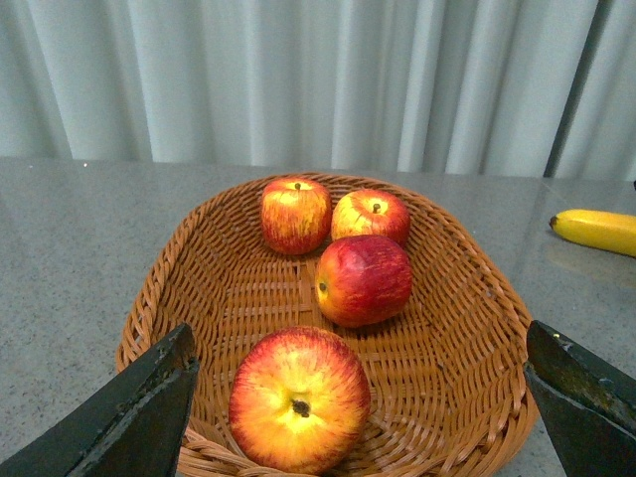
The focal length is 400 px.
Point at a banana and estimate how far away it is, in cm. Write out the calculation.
Position in the image: (606, 231)
Edge pixels: (591, 246), (598, 211)
Size in pixels = √((598 − 591)² + (246 − 211)²) = 36 px
Physical size ≈ 4.0 cm
Distance from the camera = focal length × physical size / size in pixels = 400 × 4.0 / 36 = 44.4 cm
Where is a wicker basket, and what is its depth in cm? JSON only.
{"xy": [453, 409], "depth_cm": 23.6}
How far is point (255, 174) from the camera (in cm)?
63.3
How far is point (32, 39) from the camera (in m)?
0.60
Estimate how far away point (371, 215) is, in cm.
33.8
